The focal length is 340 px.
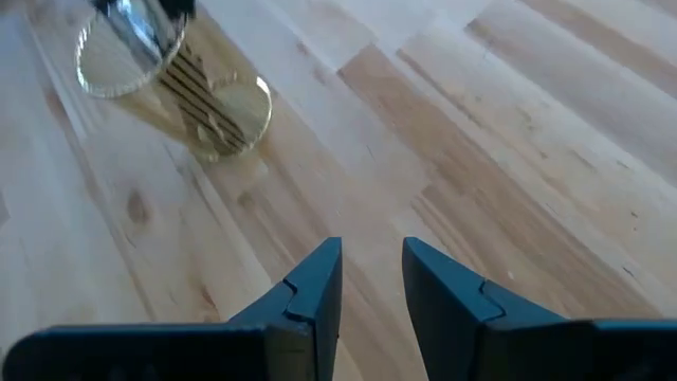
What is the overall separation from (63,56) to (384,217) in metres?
0.40

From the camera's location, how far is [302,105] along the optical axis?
0.27 m

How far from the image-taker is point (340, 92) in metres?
0.27

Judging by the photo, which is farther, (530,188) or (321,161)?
(321,161)

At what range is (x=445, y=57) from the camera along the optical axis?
9.95 inches

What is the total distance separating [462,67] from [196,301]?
0.840ft

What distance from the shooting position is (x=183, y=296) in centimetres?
25.2

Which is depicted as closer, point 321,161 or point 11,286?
point 321,161

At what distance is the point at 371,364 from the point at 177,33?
21.8 cm

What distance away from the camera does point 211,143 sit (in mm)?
260

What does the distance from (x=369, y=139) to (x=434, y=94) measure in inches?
2.20

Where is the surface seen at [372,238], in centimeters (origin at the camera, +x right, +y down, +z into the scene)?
(1.8, 3.1, 22.8)

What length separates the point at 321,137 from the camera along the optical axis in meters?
0.26

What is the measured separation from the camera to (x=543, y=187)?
0.21m

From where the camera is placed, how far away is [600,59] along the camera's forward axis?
0.732 ft

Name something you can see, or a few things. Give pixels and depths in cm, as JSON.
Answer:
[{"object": "cup", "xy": [174, 90], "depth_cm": 20.1}]

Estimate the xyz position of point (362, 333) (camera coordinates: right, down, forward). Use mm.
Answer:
(10, 88, 213)

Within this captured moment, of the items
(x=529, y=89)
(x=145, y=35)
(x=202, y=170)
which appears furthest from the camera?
(x=202, y=170)
